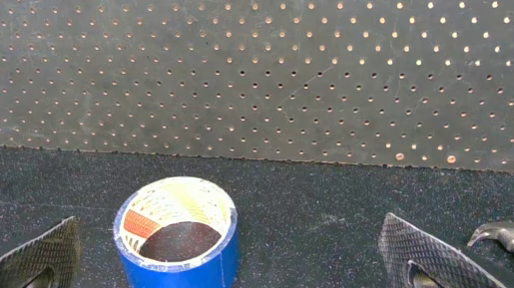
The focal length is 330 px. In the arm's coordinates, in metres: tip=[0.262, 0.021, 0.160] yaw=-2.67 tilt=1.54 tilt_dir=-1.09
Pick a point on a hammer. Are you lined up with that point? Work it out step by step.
Hammer: pixel (513, 235)
Going straight down, the gripper lands: below the image
Gap right in the image ≈ 0.216 m
Gap up in the image ≈ 0.111 m
Image right, in the arm's axes = (cos(yaw), sin(yaw)) = (cos(-2.67), sin(-2.67)) = (-0.891, -0.454)
Image up, in the arm's axes = (-sin(yaw), cos(yaw)) = (0.454, -0.891)
Move = gap right · image right + gap up · image up = 0.216 · (-0.891, -0.454) + 0.111 · (0.454, -0.891) = (-0.142, -0.197) m
New position = tip + move = (0.262, 0.021) + (-0.142, -0.197) = (0.120, -0.176) m
Length of the move = √((-0.142)² + (-0.197)²) = 0.243 m
Lined up (within 0.02 m)? 0.243 ≥ 0.02, so no
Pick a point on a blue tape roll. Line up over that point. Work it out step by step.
Blue tape roll: pixel (200, 276)
Going straight down, the gripper lands: below the image
Gap right in the image ≈ -0.025 m
Gap up in the image ≈ 0.061 m
Image right, in the arm's axes = (cos(yaw), sin(yaw)) = (cos(-2.67), sin(-2.67)) = (-0.891, -0.454)
Image up, in the arm's axes = (-sin(yaw), cos(yaw)) = (0.454, -0.891)
Move = gap right · image right + gap up · image up = -0.025 · (-0.891, -0.454) + 0.061 · (0.454, -0.891) = (0.050, -0.043) m
New position = tip + move = (0.262, 0.021) + (0.050, -0.043) = (0.312, -0.022) m
Length of the move = √(0.050² + (-0.043)²) = 0.066 m
Lined up to begin with (within 0.02 m)? 0.066 ≥ 0.02, so no
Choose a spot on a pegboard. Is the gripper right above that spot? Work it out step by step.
Pegboard: pixel (330, 50)
Going straight down, the gripper lands: below the image
Gap right in the image ≈ 0.088 m
Gap up in the image ≈ 0.230 m
Image right, in the arm's axes = (cos(yaw), sin(yaw)) = (cos(-2.67), sin(-2.67)) = (-0.891, -0.454)
Image up, in the arm's axes = (-sin(yaw), cos(yaw)) = (0.454, -0.891)
Move = gap right · image right + gap up · image up = 0.088 · (-0.891, -0.454) + 0.230 · (0.454, -0.891) = (0.026, -0.245) m
New position = tip + move = (0.262, 0.021) + (0.026, -0.245) = (0.288, -0.224) m
Length of the move = √(0.026² + (-0.245)²) = 0.246 m
Lined up (within 0.02 m)? 0.246 ≥ 0.02, so no
